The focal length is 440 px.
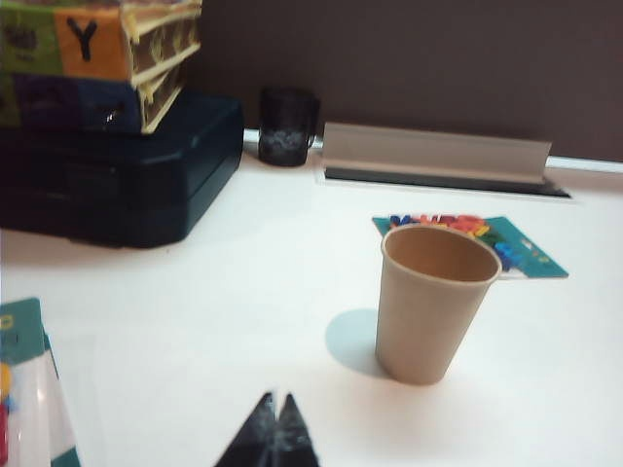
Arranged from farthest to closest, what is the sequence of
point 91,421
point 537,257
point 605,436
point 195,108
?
point 195,108, point 537,257, point 605,436, point 91,421

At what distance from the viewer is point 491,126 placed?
0.726m

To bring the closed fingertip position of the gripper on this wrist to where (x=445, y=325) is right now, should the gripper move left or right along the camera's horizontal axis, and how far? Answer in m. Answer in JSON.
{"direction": "right", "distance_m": 0.087}

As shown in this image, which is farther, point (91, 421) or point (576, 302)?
point (576, 302)

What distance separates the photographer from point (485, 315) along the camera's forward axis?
0.387 meters

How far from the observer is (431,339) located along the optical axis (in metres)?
0.283

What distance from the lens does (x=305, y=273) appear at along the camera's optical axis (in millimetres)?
413

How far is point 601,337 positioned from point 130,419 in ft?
1.221

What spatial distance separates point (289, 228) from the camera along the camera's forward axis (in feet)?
1.596

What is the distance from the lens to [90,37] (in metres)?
0.356

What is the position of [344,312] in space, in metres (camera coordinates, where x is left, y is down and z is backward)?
(-0.020, 0.066, -0.370)

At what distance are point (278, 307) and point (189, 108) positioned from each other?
288 mm

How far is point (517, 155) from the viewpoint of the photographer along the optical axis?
719 mm

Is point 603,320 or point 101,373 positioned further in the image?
point 603,320

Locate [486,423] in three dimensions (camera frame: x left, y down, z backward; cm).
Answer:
(-10.8, 12.3, -28.8)

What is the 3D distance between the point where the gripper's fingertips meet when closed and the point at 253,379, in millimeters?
215

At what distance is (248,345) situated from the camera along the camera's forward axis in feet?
1.068

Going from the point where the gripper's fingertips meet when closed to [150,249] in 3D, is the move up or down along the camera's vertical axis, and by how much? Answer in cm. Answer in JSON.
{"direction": "up", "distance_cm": 2.4}

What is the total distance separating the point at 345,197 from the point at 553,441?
36.3 centimetres

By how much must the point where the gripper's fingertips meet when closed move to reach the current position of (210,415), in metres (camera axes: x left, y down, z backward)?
(0.057, 0.073, -0.176)

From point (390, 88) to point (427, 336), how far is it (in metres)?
0.495

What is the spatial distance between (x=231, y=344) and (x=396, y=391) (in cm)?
12.2

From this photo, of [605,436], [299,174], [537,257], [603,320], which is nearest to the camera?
[605,436]

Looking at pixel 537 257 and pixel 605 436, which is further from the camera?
pixel 537 257

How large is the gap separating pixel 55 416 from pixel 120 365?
0.187 feet

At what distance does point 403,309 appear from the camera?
11.02 inches

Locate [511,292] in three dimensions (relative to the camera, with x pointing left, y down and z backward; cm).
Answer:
(-18.3, 5.5, -42.5)
